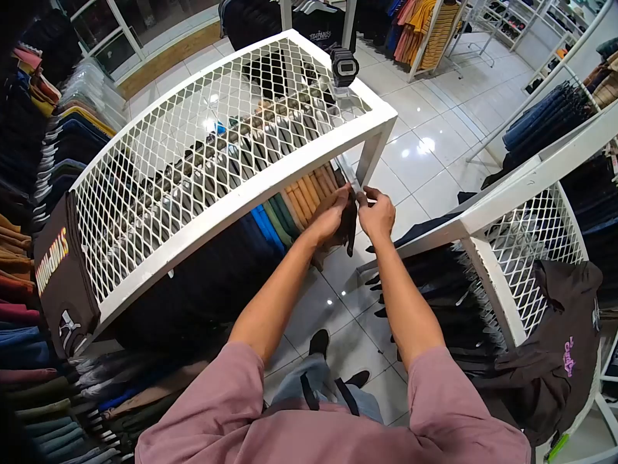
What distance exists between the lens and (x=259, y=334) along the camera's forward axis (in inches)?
14.00

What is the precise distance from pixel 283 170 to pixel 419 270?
1.476 ft

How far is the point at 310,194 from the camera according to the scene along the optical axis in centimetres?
58.5

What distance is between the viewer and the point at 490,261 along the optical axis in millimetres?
305

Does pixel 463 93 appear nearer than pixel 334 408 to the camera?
No

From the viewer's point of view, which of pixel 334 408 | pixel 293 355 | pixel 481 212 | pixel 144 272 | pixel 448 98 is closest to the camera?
pixel 481 212

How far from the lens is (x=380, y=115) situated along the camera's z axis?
1.217 feet

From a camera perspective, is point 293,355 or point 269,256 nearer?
point 269,256

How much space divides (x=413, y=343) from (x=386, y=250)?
0.18 metres

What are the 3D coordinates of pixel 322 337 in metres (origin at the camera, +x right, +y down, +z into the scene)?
(0.067, 0.603, 1.266)

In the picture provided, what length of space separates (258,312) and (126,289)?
252 millimetres

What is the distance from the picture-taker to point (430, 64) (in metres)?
1.48

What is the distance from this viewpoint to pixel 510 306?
283 mm

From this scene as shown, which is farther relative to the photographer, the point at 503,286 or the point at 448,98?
the point at 448,98

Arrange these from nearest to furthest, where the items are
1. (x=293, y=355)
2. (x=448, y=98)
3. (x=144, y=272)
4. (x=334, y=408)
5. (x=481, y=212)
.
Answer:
(x=481, y=212) → (x=144, y=272) → (x=334, y=408) → (x=293, y=355) → (x=448, y=98)

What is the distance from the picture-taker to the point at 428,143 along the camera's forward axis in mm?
4489

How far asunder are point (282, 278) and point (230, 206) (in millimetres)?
148

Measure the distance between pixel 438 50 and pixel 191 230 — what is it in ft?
7.33

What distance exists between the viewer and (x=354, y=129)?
36.9 cm

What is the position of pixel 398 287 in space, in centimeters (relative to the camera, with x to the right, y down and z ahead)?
(15.7, 9.8, 39.1)

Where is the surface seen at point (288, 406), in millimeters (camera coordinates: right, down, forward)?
(-64, 445, 488)

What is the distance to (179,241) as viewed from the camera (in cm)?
34.4

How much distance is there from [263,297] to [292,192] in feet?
0.95
